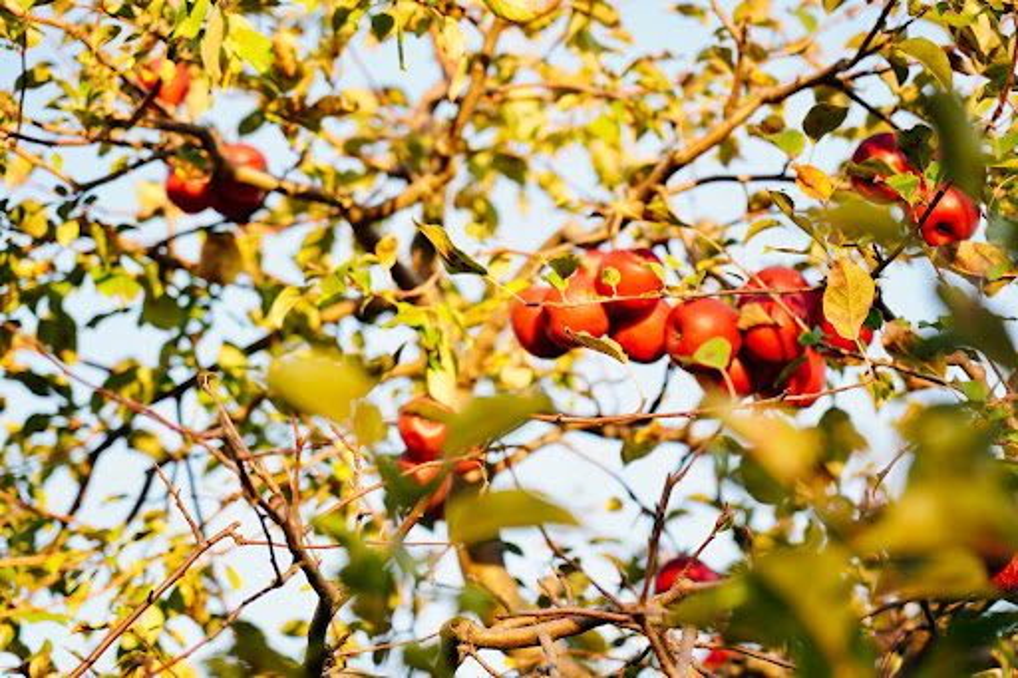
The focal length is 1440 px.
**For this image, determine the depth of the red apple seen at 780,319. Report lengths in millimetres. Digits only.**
1264

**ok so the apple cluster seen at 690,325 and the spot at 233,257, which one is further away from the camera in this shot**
spot at 233,257

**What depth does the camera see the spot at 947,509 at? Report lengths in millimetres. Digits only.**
581

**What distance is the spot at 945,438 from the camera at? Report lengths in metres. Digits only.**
0.579

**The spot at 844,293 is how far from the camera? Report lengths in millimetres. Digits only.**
1025

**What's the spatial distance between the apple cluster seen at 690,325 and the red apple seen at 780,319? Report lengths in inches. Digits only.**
3.2

